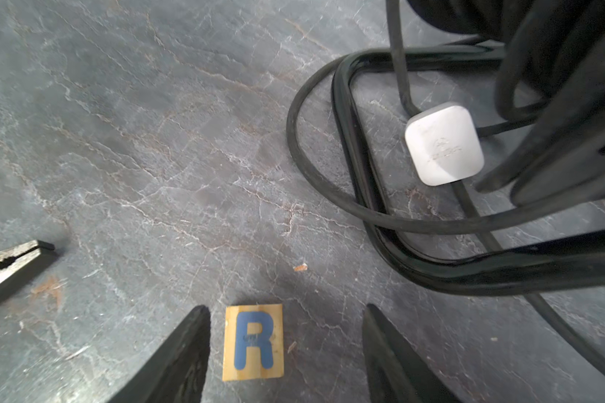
Prompt: If the block @ x=253, y=346 is dragged toward the white plug, which side of the block @ x=253, y=346 leads, left or right?
Response: right

Prompt: To keep the white plug in view, which half of the photo should you cover, the right or left?
Response: left

